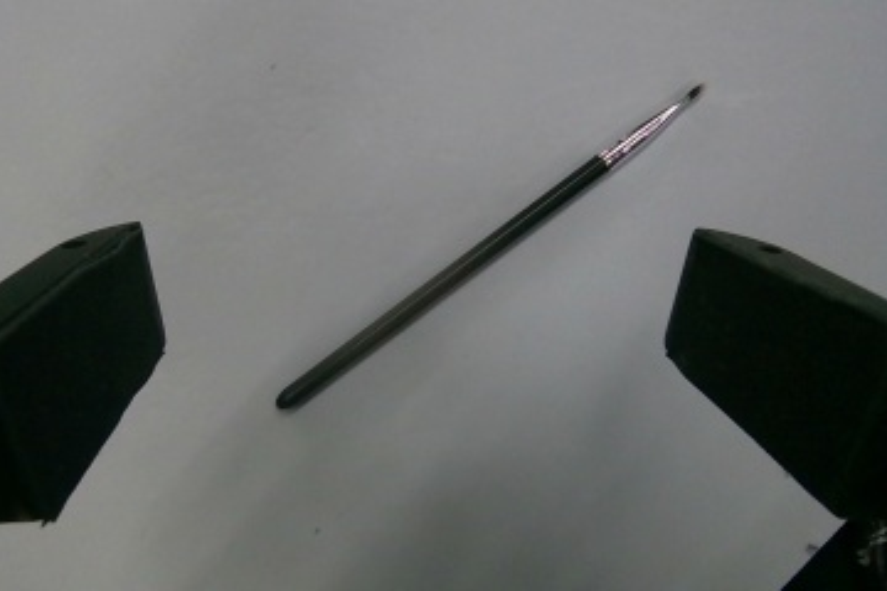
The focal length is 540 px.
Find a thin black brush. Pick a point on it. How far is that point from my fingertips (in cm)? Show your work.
Where the fingertips would meet: at (408, 272), depth ≈ 10.8 cm
Thin black brush: at (479, 252), depth ≈ 15.5 cm
Forward = object depth − fingertip depth = 15.5 − 10.8 = 4.7 cm
Right of the fingertips ≈ 2.3 cm
Down from the fingertips ≈ -0.8 cm
Distance = √(forward² + right² + down²) = √(4.7² + 2.3² + (-0.8)²) = 5.3 cm
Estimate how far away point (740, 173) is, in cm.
15.2
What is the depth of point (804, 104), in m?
0.153
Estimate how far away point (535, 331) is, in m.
0.153
